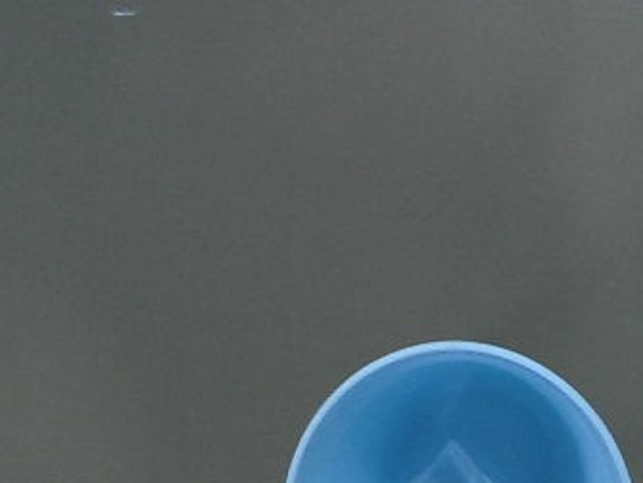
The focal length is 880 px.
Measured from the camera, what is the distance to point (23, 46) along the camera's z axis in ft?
1.033

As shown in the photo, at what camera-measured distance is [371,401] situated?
0.219 meters

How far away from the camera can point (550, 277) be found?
0.268 meters

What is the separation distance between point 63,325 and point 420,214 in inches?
4.81

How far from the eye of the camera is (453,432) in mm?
262

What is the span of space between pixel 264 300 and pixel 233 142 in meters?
0.053

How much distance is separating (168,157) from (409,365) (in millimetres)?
133

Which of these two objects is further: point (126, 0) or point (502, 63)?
point (126, 0)

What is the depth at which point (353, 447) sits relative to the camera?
0.229 metres

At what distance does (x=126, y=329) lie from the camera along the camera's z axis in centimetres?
29.8

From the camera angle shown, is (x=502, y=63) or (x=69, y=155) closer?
(x=502, y=63)

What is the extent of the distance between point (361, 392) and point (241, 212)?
0.105 meters

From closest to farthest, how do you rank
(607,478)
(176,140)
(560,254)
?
1. (607,478)
2. (560,254)
3. (176,140)

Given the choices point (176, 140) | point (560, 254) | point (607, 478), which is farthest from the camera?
point (176, 140)

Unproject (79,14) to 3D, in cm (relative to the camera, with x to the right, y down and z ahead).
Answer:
(-8.2, -7.8, 31.2)

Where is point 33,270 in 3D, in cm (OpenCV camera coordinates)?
(-9.4, 0.9, 30.7)

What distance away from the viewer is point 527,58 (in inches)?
10.85

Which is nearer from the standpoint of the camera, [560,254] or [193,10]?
[560,254]

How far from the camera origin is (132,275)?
299 millimetres

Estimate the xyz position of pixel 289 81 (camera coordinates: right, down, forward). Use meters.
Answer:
(-0.011, -0.053, 0.293)

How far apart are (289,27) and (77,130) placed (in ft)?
0.260

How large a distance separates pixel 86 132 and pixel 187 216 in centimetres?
4.6

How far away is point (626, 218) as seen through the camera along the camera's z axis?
26.4cm
